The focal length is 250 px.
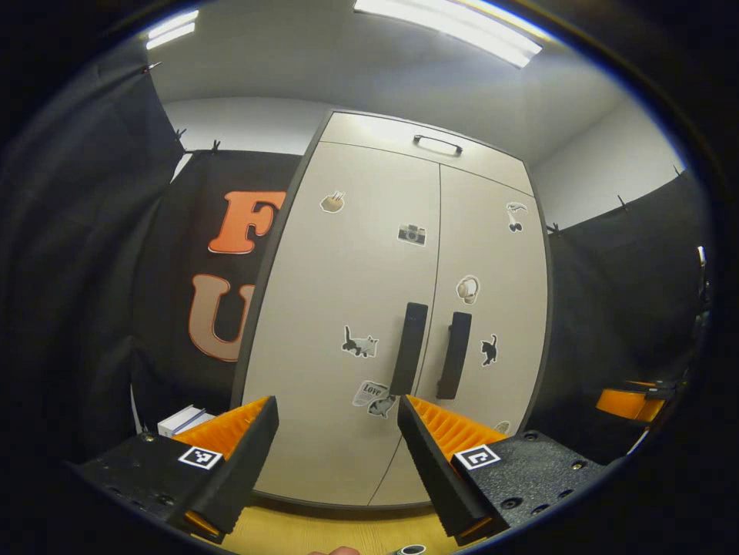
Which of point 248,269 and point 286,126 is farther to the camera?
point 286,126

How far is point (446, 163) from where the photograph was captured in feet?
1.549

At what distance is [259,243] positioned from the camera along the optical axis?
2.886 feet

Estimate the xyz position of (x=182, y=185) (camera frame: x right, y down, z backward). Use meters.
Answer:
(-0.801, -0.472, -0.777)

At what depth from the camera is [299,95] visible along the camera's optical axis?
158.3 cm

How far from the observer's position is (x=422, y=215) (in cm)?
40.7

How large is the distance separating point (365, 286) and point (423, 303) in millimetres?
91

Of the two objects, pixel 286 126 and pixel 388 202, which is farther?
pixel 286 126

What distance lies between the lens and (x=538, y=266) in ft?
1.320

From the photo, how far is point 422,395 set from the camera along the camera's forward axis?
315 millimetres

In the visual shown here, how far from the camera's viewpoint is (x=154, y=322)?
2.045 feet

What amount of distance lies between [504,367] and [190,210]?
1.168 metres

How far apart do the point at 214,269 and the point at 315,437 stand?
2.586 feet

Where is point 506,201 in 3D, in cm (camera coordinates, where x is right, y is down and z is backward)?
(29.6, -18.2, -44.6)

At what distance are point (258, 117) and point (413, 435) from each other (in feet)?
7.341

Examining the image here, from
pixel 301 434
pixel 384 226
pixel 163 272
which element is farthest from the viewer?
pixel 163 272

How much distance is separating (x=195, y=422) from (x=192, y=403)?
47.9 cm

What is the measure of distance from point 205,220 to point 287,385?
2.832 feet

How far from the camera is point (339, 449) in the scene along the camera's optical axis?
0.281 metres

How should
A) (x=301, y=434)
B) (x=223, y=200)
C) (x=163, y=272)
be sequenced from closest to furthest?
(x=301, y=434)
(x=163, y=272)
(x=223, y=200)

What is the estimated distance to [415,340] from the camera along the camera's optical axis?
314mm

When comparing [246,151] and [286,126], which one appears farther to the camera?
[286,126]

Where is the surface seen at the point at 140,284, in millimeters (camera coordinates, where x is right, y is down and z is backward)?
(-814, 26, -597)
